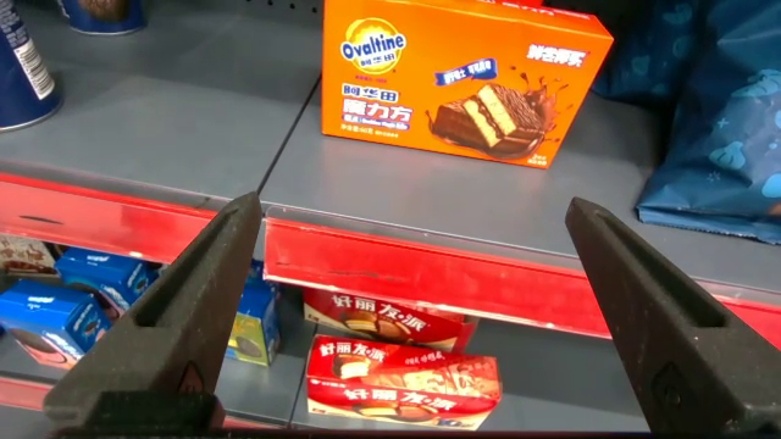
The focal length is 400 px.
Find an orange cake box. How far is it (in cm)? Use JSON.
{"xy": [459, 74], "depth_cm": 26.7}
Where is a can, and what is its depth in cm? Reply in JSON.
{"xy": [31, 99], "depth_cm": 26.7}
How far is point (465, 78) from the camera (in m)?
0.27
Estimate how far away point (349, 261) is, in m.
0.26
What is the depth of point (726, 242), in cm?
27.9
